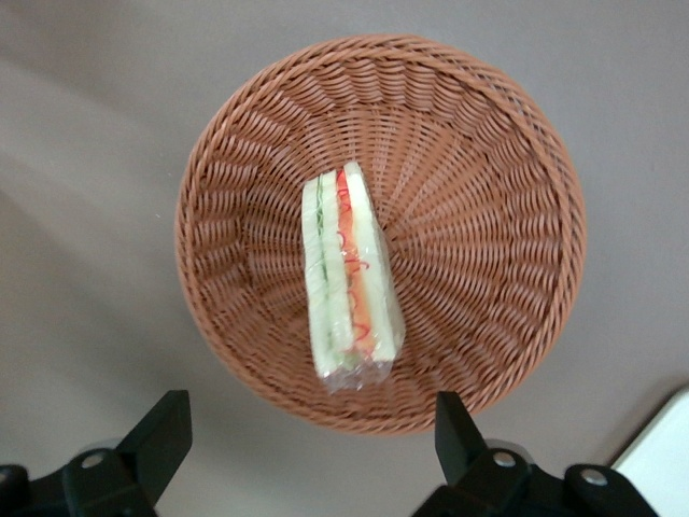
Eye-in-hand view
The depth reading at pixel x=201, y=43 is 325 millimeters.
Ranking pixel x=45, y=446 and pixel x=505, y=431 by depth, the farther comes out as pixel x=45, y=446.
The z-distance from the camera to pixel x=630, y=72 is 298 millimeters.
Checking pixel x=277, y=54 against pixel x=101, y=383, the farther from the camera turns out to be pixel x=101, y=383.
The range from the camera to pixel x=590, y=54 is 298 millimeters.
